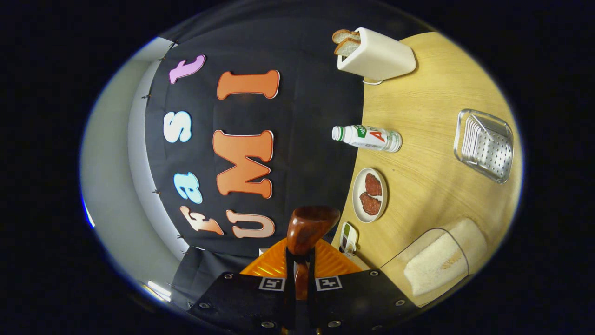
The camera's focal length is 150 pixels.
Query: depth check: the spot at pixel (351, 172) beyond the spot at pixel (396, 108)?
Result: yes
Query: the depth at the spot at pixel (356, 90)? (Unit: mm) Answer in a sentence.
Result: I'd estimate 570 mm.
Query: Quick one: depth of the spot at pixel (273, 239)? (Unit: mm) Answer in a sentence.
Result: I'd estimate 896 mm.
Query: Distance, the spot at pixel (313, 108) to the spot at pixel (398, 105)? (Unit: mm) Tell me briefly.
Result: About 374 mm.
Query: What's the z-distance of the spot at pixel (313, 108) from the camera? (Unit: mm) Answer in a sentence.
Result: It's about 606 mm away.
Query: Under 100 mm from the camera, the spot at pixel (398, 105)?
Result: no
Query: Estimate the distance between the camera and the spot at pixel (393, 212). (Unit: mm) Tell me briefly.
Result: Somewhere near 360 mm.
Query: How much distance lies between the spot at pixel (273, 239) and the spot at pixel (396, 108), point to point? (Unit: mm) Tell me briefly.
Result: Best guess: 1029 mm.
